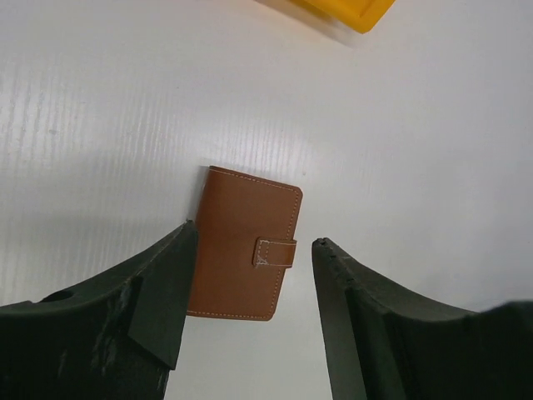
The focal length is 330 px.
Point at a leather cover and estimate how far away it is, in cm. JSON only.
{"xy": [246, 217], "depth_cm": 23.1}
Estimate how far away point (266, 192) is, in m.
0.235
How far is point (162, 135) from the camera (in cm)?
21.5
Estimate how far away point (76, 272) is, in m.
0.199
